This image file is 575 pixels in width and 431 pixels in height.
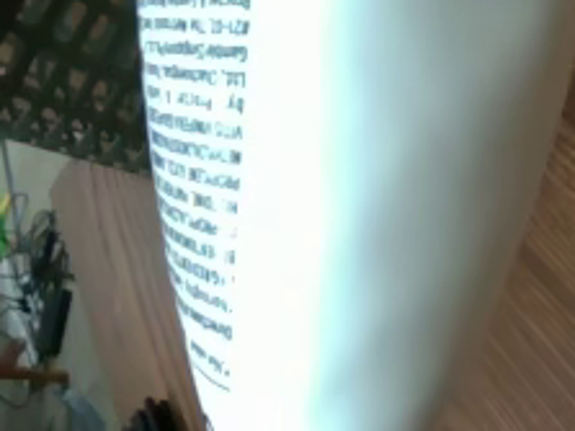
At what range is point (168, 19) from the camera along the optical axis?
0.07 meters

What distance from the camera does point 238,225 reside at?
0.07m

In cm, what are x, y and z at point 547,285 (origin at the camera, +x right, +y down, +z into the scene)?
(14.3, 3.8, 45.4)

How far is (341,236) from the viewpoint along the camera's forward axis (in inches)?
2.43

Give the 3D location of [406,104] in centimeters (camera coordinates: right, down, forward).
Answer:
(0.9, -0.8, 6.0)

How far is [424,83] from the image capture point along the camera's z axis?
2.34 inches

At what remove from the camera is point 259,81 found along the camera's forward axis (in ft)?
0.20

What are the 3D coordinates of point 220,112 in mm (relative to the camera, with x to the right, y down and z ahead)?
(-5, -8, 64)

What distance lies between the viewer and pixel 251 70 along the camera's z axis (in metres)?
0.06

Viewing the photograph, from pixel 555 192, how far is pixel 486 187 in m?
0.43

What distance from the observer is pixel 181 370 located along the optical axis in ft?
2.22

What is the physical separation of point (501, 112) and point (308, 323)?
22 millimetres

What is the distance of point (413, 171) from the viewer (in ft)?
0.20

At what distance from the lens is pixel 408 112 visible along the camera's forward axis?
60 millimetres
